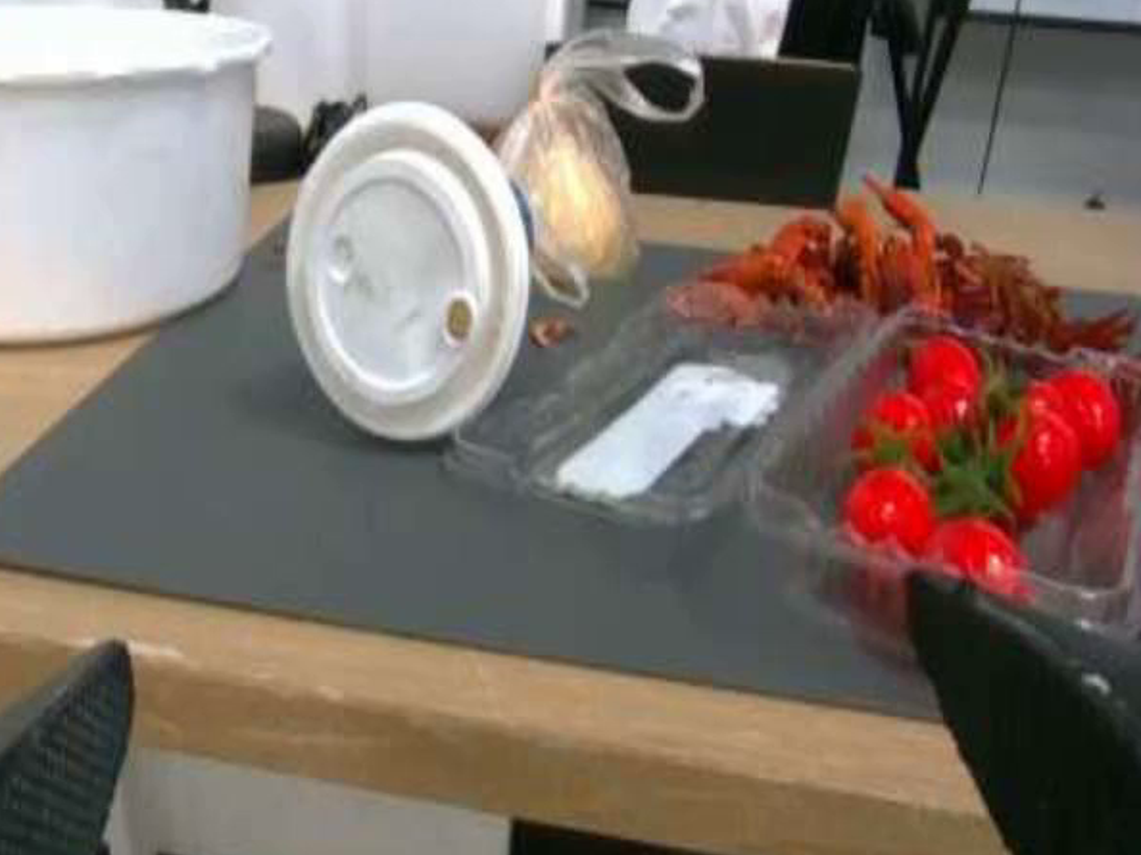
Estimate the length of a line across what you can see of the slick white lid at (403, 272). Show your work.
True span ≈ 9.0 cm
Endpoints: (285, 272), (533, 272)
Apparent span = 533 - 285 = 248 px
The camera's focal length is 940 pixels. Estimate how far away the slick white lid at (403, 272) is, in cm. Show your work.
Distance from the camera = focal length · true span / apparent span = 940 · 9.0 / 248 = 34.1 cm
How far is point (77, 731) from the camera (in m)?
0.108
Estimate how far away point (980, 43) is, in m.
2.507
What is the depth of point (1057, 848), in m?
0.090
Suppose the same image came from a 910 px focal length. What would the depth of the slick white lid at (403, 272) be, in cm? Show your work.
Distance from the camera = focal length · true span / apparent span = 910 · 9.0 / 248 = 33.0 cm
